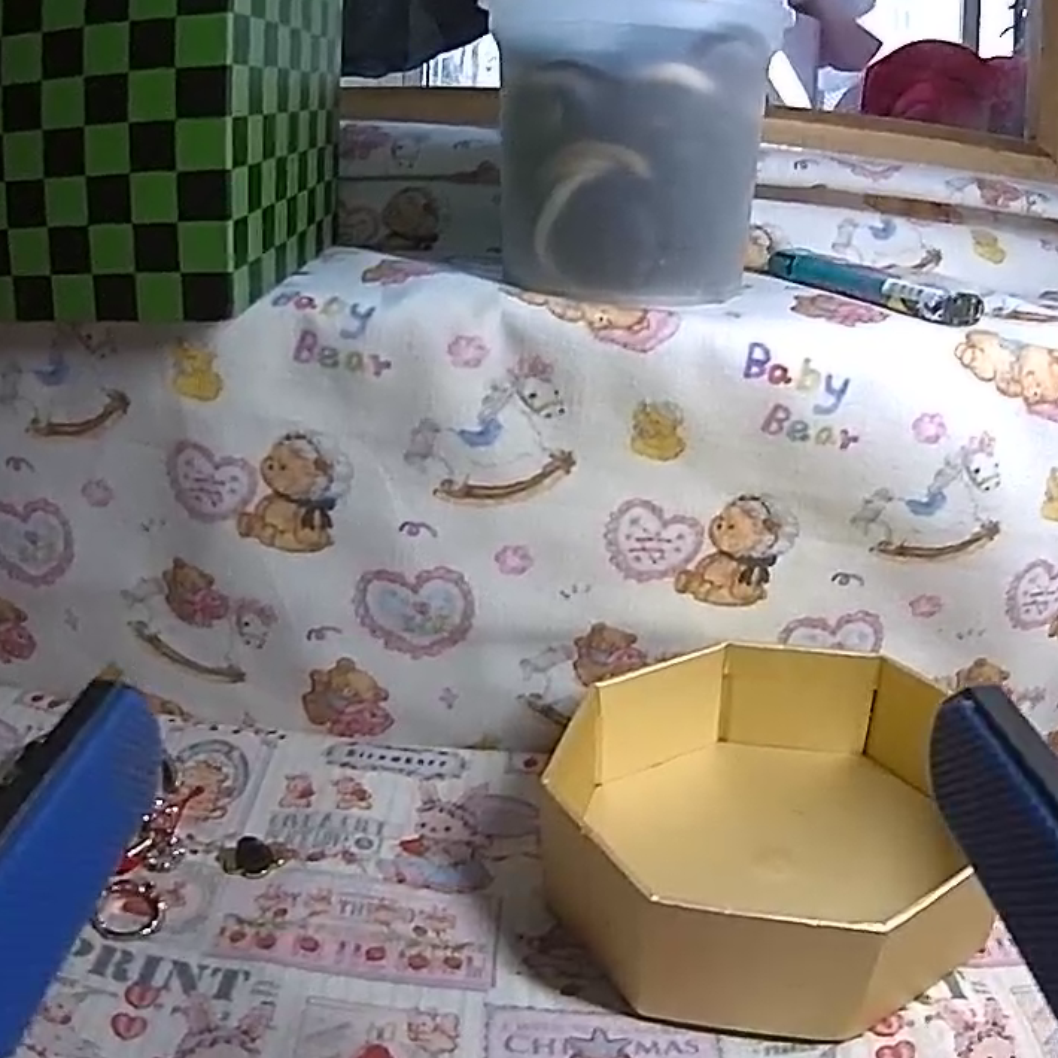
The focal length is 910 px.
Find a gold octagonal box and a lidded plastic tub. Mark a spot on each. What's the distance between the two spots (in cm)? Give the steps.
Gold octagonal box: at (765, 881), depth: about 21.9 cm
Lidded plastic tub: at (638, 121), depth: about 24.4 cm
Offset across the image: about 21.0 cm
Depth offset = 24.4 - 21.9 = 2.5 cm
Total distance = sqrt(offset across the image^2 + depth offset^2) = sqrt(21.0^2 + 2.5^2) = 21.1 cm
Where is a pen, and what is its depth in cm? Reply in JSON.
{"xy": [869, 285], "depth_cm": 27.9}
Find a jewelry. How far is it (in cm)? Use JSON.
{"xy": [169, 851], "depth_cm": 22.2}
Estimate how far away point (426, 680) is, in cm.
27.8
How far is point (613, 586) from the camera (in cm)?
27.0
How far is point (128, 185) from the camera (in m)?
0.21
